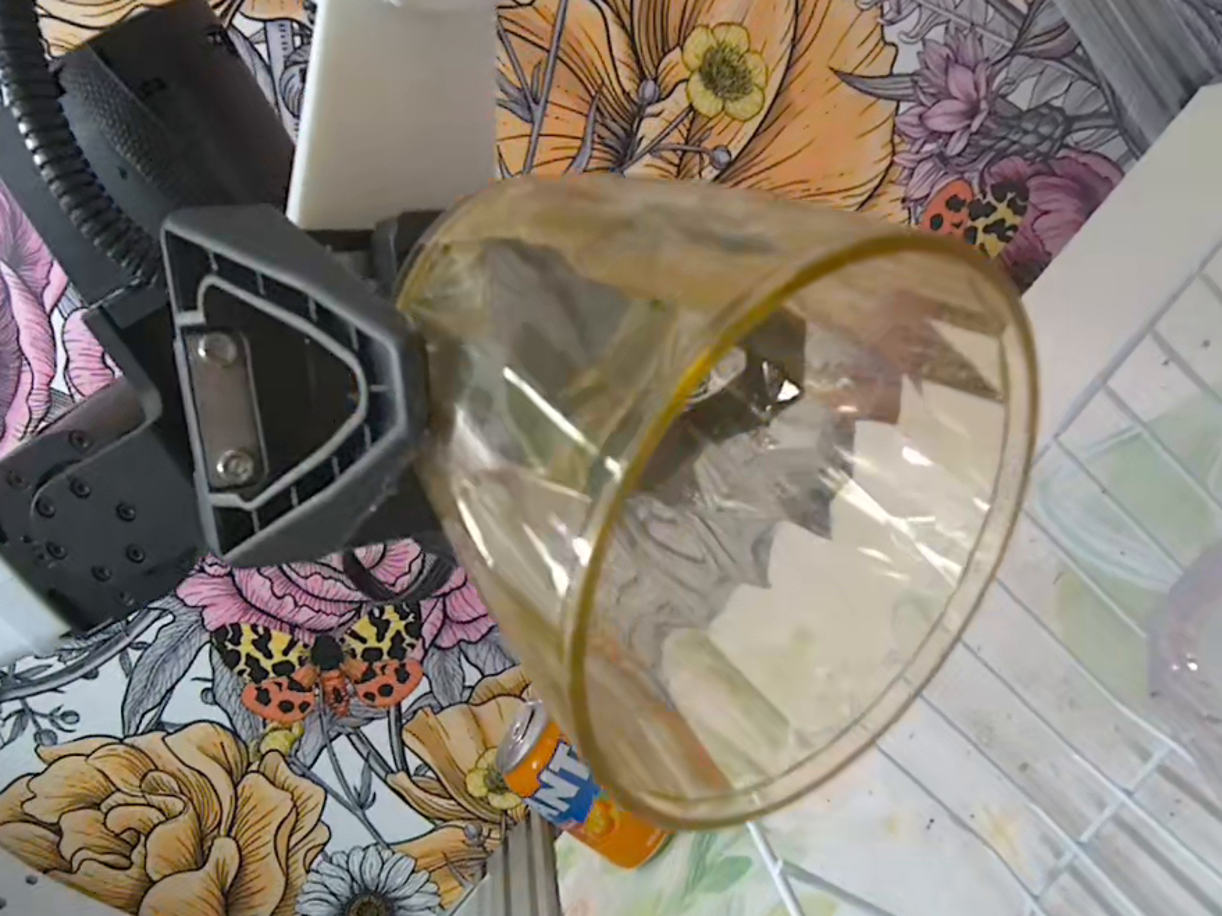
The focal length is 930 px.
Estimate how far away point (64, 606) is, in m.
0.291
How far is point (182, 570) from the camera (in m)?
0.287
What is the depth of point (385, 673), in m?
0.743
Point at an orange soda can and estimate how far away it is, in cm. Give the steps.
Pixel: (547, 774)
Opposite edges: (509, 730), (641, 865)
Size in the image = √((641 - 509)² + (865 - 730)²) = 189 px
Physical size ≈ 11.8 cm
Depth = focal length × physical size / size in the image = 930 × 11.8 / 189 = 58.1 cm
